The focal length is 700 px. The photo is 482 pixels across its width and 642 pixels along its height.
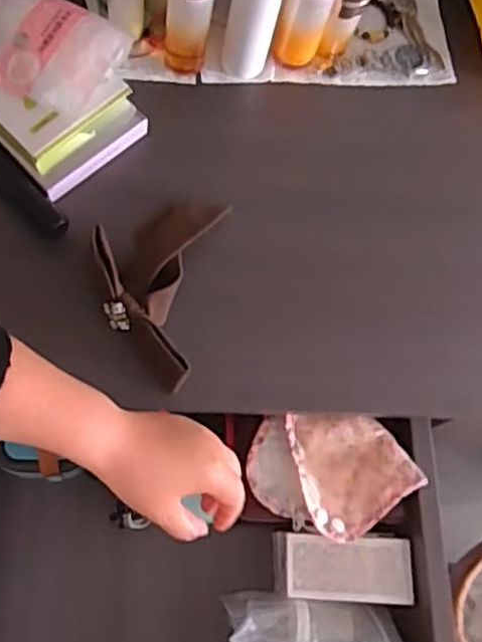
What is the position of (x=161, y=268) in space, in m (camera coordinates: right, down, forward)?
(-0.073, -0.048, 0.626)

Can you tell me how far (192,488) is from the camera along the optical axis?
0.51m

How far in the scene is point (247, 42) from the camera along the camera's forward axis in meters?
0.69

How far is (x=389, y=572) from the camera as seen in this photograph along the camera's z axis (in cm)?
66.0

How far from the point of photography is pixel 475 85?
0.78 metres

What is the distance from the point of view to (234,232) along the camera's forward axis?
2.250 feet

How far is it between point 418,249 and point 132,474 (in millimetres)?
363

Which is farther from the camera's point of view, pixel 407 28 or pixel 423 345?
pixel 407 28

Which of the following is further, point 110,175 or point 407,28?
point 407,28

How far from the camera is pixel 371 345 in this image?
26.15 inches

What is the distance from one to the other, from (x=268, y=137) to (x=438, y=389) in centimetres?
29.4

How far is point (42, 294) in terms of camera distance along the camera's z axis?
65.1 centimetres

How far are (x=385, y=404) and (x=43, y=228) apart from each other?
0.36m

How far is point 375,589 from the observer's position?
655 millimetres

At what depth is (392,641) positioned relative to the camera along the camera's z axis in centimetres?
64.5

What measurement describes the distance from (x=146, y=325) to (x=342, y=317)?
7.28 inches

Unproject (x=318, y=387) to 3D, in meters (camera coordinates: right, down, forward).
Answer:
(0.067, 0.059, 0.653)

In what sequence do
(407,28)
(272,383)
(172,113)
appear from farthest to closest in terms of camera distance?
(407,28)
(172,113)
(272,383)

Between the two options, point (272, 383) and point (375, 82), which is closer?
point (272, 383)

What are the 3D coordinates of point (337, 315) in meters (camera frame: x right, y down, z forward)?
(0.087, -0.006, 0.670)

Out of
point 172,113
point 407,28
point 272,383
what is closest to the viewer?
point 272,383

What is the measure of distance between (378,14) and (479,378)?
418mm

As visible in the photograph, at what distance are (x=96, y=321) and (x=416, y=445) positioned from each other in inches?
12.47
